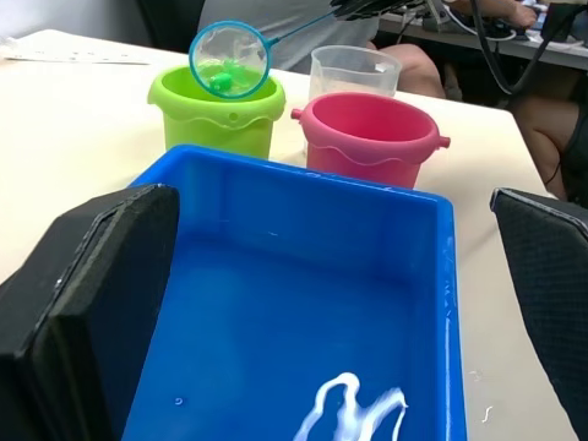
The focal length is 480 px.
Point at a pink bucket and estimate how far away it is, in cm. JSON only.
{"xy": [344, 120], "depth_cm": 44.8}
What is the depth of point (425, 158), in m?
0.379
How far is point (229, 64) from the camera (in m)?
0.452
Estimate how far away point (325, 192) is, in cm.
33.6
